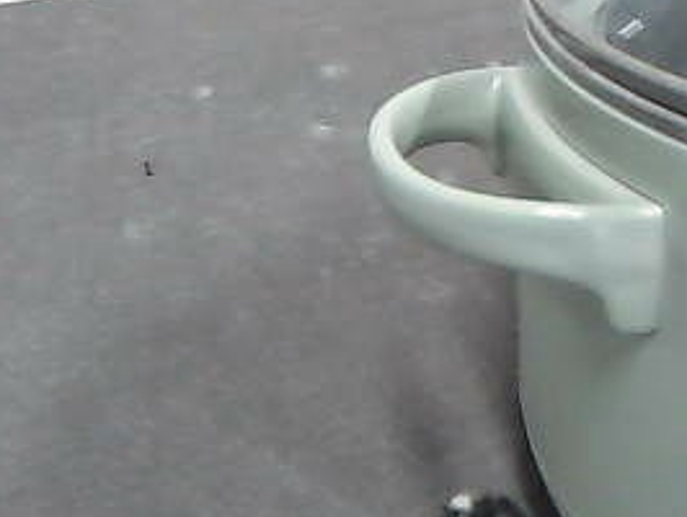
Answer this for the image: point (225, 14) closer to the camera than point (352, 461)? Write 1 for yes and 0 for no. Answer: 0
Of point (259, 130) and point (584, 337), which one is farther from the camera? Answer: point (259, 130)
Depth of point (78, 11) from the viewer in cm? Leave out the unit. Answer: 72.8
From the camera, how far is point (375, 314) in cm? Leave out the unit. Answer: 40.1
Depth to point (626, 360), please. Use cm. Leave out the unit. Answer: 21.4
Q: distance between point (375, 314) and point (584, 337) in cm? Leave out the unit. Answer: 17.7
